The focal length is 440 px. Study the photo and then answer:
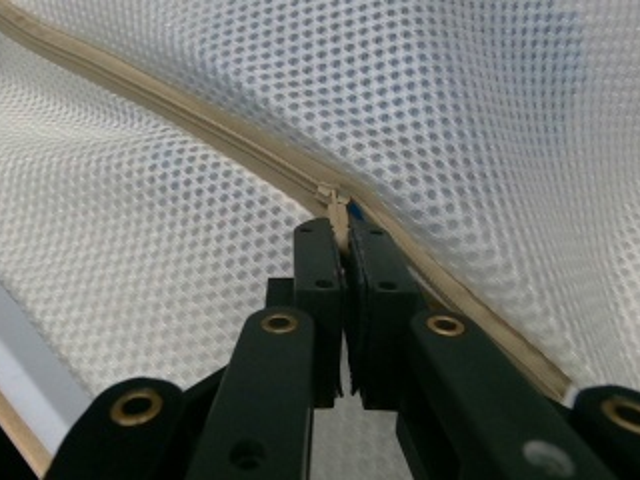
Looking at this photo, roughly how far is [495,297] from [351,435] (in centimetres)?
4.7

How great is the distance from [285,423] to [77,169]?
0.137 meters

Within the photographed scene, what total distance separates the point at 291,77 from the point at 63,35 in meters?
0.110

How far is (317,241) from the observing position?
96 mm

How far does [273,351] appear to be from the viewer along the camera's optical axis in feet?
0.208

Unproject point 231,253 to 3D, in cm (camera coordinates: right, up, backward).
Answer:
(-2.4, -0.4, -11.7)

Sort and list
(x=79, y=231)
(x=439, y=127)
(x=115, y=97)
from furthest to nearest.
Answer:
(x=115, y=97) → (x=79, y=231) → (x=439, y=127)

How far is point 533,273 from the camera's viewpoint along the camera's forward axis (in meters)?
0.105

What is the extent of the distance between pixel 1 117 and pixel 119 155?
7.6 cm

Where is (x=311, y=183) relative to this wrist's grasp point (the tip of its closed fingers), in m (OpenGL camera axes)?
(-0.006, 0.022, -0.007)

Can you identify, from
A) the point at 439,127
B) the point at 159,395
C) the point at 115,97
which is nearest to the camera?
the point at 159,395

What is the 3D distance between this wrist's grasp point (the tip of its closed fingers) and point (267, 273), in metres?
0.017

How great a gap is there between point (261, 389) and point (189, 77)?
0.114 meters

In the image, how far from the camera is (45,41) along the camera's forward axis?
169 millimetres

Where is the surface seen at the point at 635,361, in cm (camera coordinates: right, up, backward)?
(8.1, -3.1, -11.5)

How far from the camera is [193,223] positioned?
12.4 centimetres

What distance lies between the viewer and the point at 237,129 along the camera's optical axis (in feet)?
0.430

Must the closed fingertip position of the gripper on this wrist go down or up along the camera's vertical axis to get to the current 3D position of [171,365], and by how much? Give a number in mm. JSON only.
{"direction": "down", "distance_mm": 25}

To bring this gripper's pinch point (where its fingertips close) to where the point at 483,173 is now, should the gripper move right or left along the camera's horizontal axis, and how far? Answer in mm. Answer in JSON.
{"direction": "right", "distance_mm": 39}

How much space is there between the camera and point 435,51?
11.7cm

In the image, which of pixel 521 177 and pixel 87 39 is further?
pixel 87 39

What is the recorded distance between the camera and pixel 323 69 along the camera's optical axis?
122 millimetres

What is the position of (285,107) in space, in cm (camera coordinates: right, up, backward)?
(-1.0, 3.8, -12.3)

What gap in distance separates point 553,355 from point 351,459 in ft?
0.175

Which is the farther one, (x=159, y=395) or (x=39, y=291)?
(x=39, y=291)

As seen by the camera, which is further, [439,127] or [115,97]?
[115,97]

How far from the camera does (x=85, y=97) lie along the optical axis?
0.559 ft
